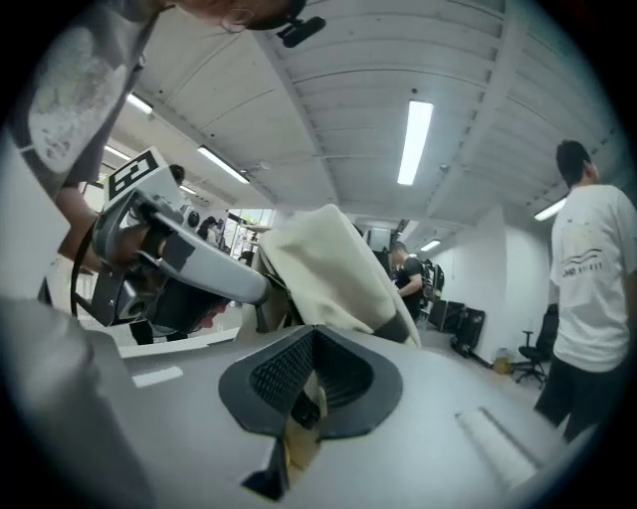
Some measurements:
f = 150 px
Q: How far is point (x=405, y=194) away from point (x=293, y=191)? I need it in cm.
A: 250.0 centimetres
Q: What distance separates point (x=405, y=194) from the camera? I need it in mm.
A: 2575 millimetres
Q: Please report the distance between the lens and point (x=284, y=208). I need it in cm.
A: 401.7 centimetres
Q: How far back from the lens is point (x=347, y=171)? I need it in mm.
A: 2425 millimetres
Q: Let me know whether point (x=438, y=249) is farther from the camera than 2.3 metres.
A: Yes
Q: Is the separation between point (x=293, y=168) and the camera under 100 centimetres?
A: No
